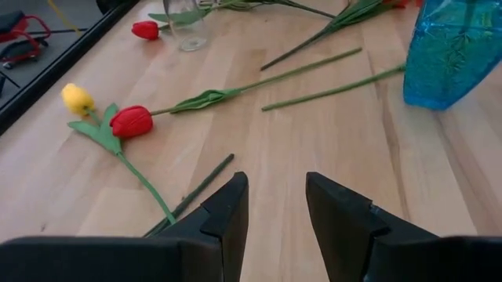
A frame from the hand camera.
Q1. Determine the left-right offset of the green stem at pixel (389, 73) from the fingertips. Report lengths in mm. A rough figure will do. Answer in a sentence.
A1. Measured sideways from the fingers, the position of the green stem at pixel (389, 73) is 160 millimetres to the right.

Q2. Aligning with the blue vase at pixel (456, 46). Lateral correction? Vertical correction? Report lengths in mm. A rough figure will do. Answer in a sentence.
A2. Lining the jaws up with the blue vase at pixel (456, 46) requires a translation of 161 millimetres to the right and 60 millimetres up.

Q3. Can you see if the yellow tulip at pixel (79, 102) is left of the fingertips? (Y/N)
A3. Y

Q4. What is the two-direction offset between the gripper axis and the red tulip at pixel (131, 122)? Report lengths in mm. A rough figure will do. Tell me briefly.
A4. Move 151 millimetres to the left and 22 millimetres down.

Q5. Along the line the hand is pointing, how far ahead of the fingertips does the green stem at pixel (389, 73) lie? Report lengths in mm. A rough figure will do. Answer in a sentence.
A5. The forward offset of the green stem at pixel (389, 73) from the gripper's fingertips along the tool axis is 231 millimetres.

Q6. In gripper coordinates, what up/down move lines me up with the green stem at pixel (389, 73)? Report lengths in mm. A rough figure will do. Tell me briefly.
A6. The gripper should go 30 millimetres up.

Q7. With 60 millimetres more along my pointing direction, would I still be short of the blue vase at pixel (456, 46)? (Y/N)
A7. Y

